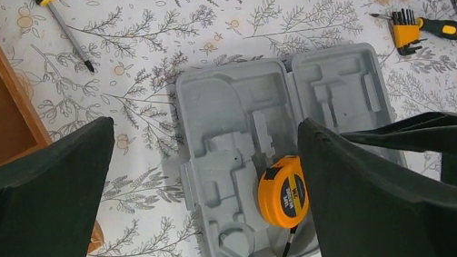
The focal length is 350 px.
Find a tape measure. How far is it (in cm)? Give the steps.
Location: (282, 194)
Edge pixels: (275, 164), (289, 228)
Apparent size = √((289 - 275)² + (228 - 164)²) = 66 px
Physical size ≈ 6.0 cm
Depth = focal length × physical size / apparent size = 350 × 6.0 / 66 = 31.8 cm
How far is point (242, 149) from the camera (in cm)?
34.7
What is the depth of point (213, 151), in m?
0.34
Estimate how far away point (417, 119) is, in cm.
28.4
